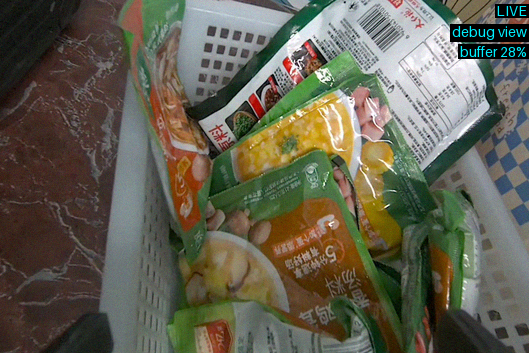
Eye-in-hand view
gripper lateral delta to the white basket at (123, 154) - left 7.6 cm
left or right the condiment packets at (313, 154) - right
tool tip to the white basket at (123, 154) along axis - 9.0 cm
